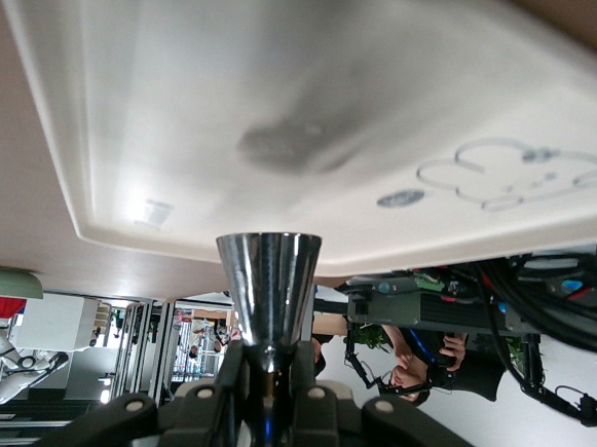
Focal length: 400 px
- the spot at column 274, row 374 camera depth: 5.2 in
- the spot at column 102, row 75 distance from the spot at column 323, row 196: 4.4 in
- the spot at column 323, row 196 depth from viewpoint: 7.7 in
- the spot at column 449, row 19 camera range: 3.2 in
